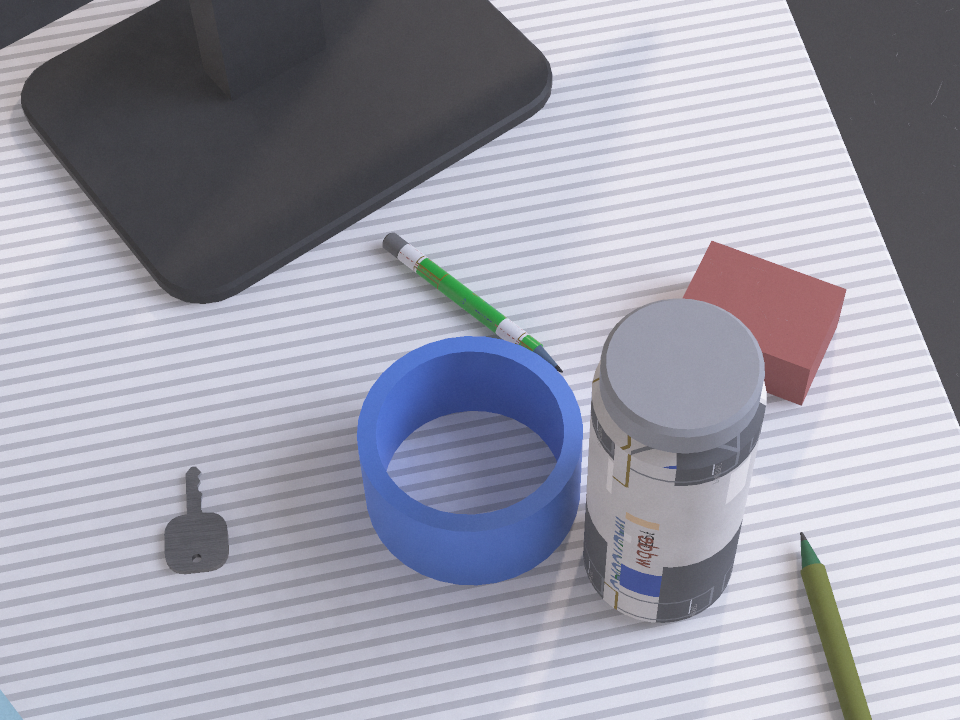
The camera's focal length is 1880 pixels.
Out of point (x=415, y=148) and point (x=649, y=328), which one is the farther away?

It would be point (x=415, y=148).

The pen at (x=463, y=296) and point (x=415, y=148): distance?

Approximately 8.7 centimetres.

Point (x=727, y=408) or the block at (x=773, y=313), farther from camera?

The block at (x=773, y=313) is deeper.

Tell me how far into the scene the key at (x=196, y=534) sits, measured from the camera.

Depth: 78.8 centimetres.

